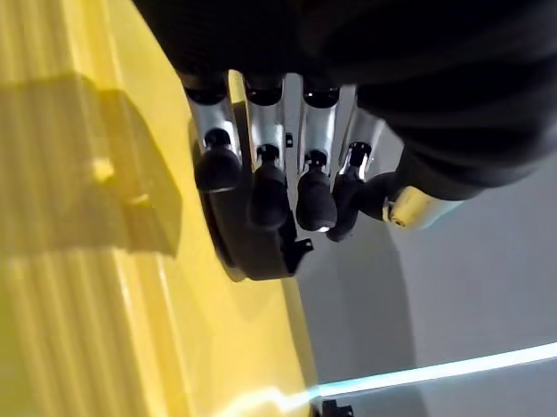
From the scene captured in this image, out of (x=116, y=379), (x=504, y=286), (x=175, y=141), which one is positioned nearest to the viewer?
(x=116, y=379)

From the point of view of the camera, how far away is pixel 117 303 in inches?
2.95

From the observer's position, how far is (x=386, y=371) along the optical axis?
2.208ft

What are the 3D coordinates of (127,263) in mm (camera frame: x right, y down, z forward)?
(-43, 16, 79)

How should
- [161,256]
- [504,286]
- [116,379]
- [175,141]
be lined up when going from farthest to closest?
[504,286] → [175,141] → [161,256] → [116,379]

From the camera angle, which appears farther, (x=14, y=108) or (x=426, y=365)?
(x=426, y=365)

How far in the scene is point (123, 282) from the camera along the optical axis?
0.076 meters

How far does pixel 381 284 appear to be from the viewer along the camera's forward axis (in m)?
0.684

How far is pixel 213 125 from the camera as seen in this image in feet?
0.369

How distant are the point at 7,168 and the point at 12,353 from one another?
51 mm

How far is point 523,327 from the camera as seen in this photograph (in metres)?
0.646

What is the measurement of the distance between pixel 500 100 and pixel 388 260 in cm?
69.4

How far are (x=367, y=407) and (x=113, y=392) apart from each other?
0.805 m

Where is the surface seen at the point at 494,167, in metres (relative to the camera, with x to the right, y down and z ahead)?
(0.052, -0.010, 0.065)

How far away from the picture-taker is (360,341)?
2.238 ft

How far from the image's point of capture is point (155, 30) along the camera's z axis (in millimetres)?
73

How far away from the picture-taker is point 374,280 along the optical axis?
26.99 inches

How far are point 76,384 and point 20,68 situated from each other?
0.088 m

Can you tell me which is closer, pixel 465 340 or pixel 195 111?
pixel 195 111

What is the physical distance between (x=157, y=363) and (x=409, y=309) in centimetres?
73.0

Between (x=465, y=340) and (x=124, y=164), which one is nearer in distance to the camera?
(x=124, y=164)

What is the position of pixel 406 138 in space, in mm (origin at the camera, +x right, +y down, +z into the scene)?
(33, -18, 70)

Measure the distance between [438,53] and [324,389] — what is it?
2.676ft
